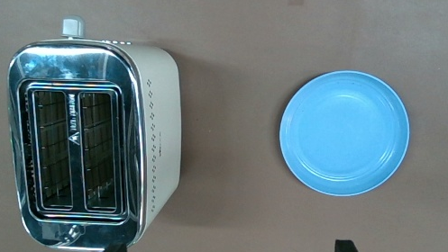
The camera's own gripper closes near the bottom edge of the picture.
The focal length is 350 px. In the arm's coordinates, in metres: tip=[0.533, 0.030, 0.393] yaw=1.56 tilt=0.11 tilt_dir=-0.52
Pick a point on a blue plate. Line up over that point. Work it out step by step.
Blue plate: pixel (344, 131)
Going straight down, the gripper lands at: (263, 109)
Error right in the picture ≈ 0.128 m
Error up in the picture ≈ -0.037 m
Picture right, in the arm's axes = (cos(yaw), sin(yaw)) = (cos(1.56), sin(1.56)) = (0.011, 1.000)
Picture up, in the arm's axes = (-sin(yaw), cos(yaw)) = (-1.000, 0.011)
Move = error right × picture right + error up × picture up = 0.128 × (0.011, 1.000) + (-0.037) × (-1.000, 0.011) = (0.038, 0.128) m
New position = tip + move = (0.533, 0.030) + (0.038, 0.128) = (0.571, 0.158) m
Length of the move = √(0.038² + 0.128²) = 0.134 m
Lined up before moving (within 0.02 m)? 0.134 ≥ 0.02, so no
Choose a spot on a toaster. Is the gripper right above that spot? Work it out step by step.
Toaster: pixel (96, 106)
Going straight down, the gripper lands at: (263, 109)
Error right in the picture ≈ -0.188 m
Error up in the picture ≈ 0.033 m
Picture right, in the arm's axes = (cos(yaw), sin(yaw)) = (cos(1.56), sin(1.56)) = (0.011, 1.000)
Picture up, in the arm's axes = (-sin(yaw), cos(yaw)) = (-1.000, 0.011)
Move = error right × picture right + error up × picture up = -0.188 × (0.011, 1.000) + 0.033 × (-1.000, 0.011) = (-0.035, -0.188) m
New position = tip + move = (0.533, 0.030) + (-0.035, -0.188) = (0.498, -0.158) m
Length of the move = √((-0.035)² + (-0.188)²) = 0.191 m
Lined up (within 0.02 m)? 0.191 ≥ 0.02, so no
